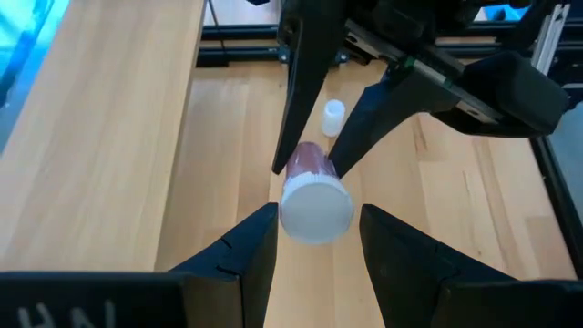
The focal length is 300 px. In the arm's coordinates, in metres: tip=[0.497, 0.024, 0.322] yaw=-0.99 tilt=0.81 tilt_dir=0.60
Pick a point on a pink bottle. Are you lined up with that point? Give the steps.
Pink bottle: at (316, 201)
Spot straight below the gripper: (321, 218)
Offset right in the image ≈ -0.001 m
Offset up in the image ≈ 0.003 m
Image right, in the arm's axes = (cos(yaw), sin(yaw)) = (cos(-0.99), sin(-0.99)) = (0.549, -0.836)
Image up, in the arm's axes = (-sin(yaw), cos(yaw)) = (0.836, 0.549)
Move = offset right × image right + offset up × image up = -0.001 × (0.549, -0.836) + 0.003 × (0.836, 0.549) = (0.002, 0.002) m
Target = tip + move = (0.497, 0.024) + (0.002, 0.002) = (0.499, 0.026) m
Length of the move = √(0.002² + 0.002²) = 0.003 m
Lined up (within 0.02 m)? 0.003 < 0.02, so yes
